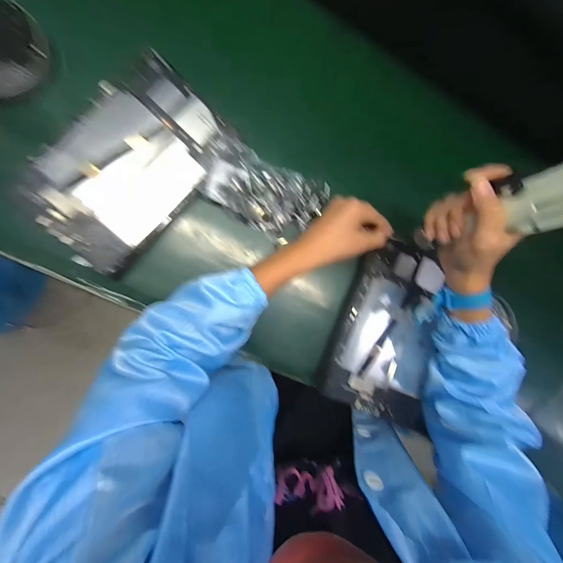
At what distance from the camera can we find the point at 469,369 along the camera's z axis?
1.131ft

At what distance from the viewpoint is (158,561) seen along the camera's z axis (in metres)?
0.17

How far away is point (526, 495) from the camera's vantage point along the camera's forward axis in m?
0.30

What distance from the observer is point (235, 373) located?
403 millimetres

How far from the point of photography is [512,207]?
247 mm

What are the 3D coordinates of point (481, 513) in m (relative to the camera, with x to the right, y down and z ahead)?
(0.198, 0.230, 0.285)

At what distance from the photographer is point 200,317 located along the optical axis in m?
0.31

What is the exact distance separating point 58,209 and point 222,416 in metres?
0.30

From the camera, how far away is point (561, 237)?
0.71m

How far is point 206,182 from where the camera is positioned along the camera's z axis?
36.0cm

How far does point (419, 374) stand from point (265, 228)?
304 mm

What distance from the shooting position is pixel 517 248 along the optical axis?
2.820 ft

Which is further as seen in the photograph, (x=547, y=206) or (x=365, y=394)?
(x=365, y=394)

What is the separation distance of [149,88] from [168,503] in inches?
16.48

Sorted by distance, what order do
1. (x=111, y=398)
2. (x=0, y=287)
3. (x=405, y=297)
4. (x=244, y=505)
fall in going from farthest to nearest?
(x=0, y=287)
(x=405, y=297)
(x=111, y=398)
(x=244, y=505)

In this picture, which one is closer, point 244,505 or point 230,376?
point 244,505

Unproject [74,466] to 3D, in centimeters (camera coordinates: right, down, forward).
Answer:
(-15.8, 14.1, 21.9)

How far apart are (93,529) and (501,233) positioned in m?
0.39

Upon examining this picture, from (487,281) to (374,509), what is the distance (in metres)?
0.26

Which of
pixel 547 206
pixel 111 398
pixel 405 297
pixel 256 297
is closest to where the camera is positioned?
pixel 547 206

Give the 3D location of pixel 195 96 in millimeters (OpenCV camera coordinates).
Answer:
(-106, -228, 353)

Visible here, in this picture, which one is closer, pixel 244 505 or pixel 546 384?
pixel 244 505

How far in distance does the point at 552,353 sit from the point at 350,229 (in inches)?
34.07
